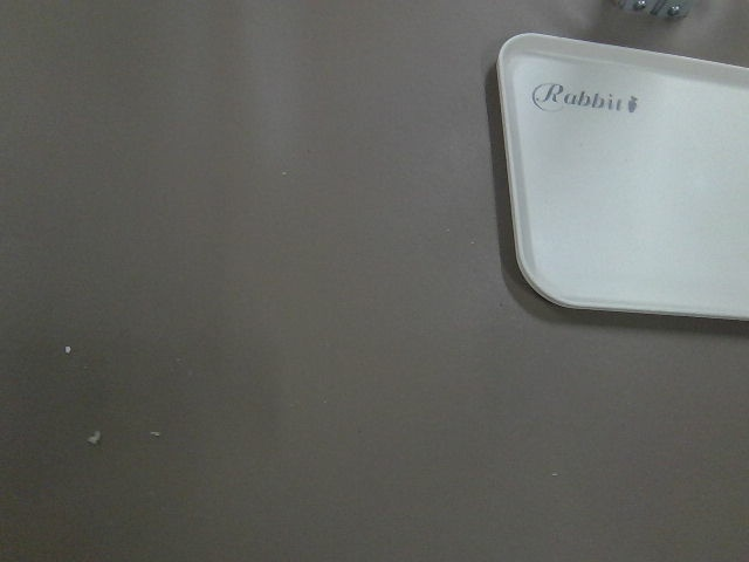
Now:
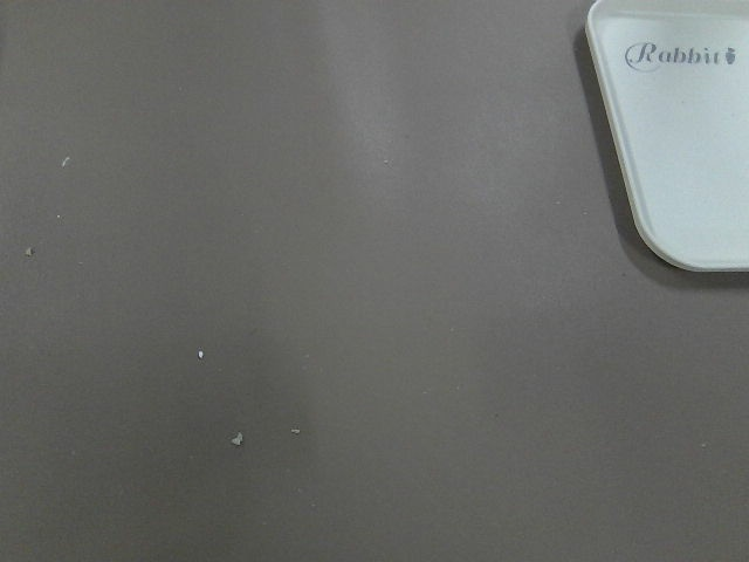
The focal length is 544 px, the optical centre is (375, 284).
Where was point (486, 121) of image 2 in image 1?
[389, 144]
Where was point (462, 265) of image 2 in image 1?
[346, 282]
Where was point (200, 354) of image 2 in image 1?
[67, 349]
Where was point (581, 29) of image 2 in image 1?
[493, 65]
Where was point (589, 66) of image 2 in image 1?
[497, 101]
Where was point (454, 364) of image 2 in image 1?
[324, 379]
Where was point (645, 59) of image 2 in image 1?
[551, 99]
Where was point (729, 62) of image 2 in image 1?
[630, 110]
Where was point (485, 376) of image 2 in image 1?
[352, 392]
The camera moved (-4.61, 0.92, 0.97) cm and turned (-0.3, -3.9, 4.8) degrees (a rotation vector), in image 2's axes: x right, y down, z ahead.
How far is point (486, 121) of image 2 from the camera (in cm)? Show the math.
In image 1: (389, 144)
Lens distortion: small
With the camera's turn undone = (389, 144) rotated by (0.3, 3.9, -4.8) degrees = (414, 138)
Disparity in x = 414 - 486 = -72 px
Pixels from centre = 414 - 375 = 39 px
Depth = (focal length * move right - pixels from centre * move ahead) / disparity = (544 * (-4.61) - 39 * 0.97) / (-72) = (-2507.84 - 37.83) / (-72) = -2545.67 / (-72) = 35.4 cm
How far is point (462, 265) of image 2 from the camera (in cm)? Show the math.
In image 1: (346, 282)
Lens distortion: small
With the camera's turn undone = (346, 282) rotated by (0.3, 3.9, -4.8) degrees = (383, 280)
Disparity in x = 383 - 462 = -79 px
Pixels from centre = 383 - 375 = 8 px
Depth = (focal length * move right - pixels from centre * move ahead) / disparity = (544 * (-4.61) - 8 * 0.97) / (-79) = (-2507.84 - 7.76) / (-79) = -2515.6 / (-79) = 31.8 cm
